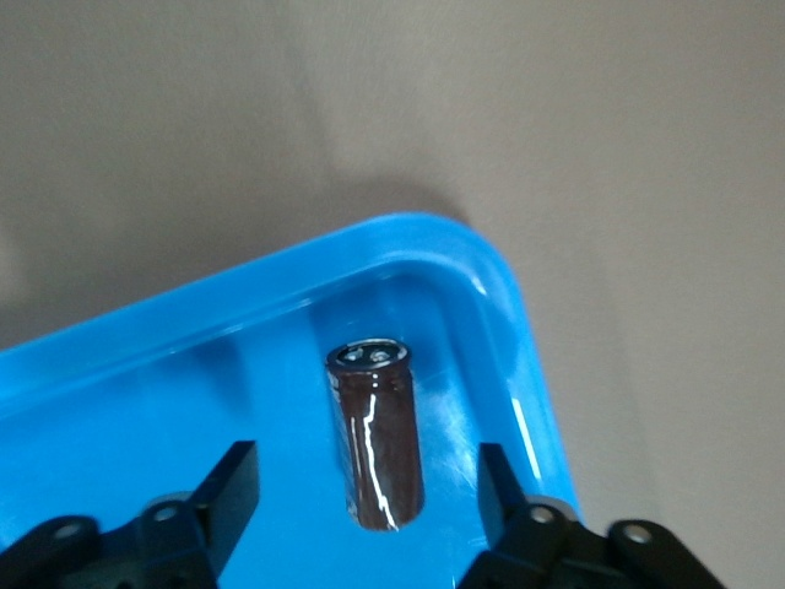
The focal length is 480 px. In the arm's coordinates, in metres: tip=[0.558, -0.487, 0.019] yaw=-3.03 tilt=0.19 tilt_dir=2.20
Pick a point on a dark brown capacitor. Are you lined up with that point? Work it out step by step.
Dark brown capacitor: pixel (374, 443)
Spot straight below the gripper: (366, 479)
Error right in the image ≈ 0.003 m
Error up in the image ≈ 0.015 m
Image right, in the arm's axes = (cos(yaw), sin(yaw)) = (cos(-3.03), sin(-3.03)) = (-0.994, -0.111)
Image up, in the arm's axes = (-sin(yaw), cos(yaw)) = (0.111, -0.994)
Move = error right · image right + error up · image up = 0.003 · (-0.994, -0.111) + 0.015 · (0.111, -0.994) = (-0.001, -0.015) m
Goal = tip + move = (0.558, -0.487) + (-0.001, -0.015) = (0.557, -0.502) m
Distance to move = √((-0.001)² + (-0.015)²) = 0.015 m
Lined up (within 0.02 m)? 0.015 < 0.02, so yes
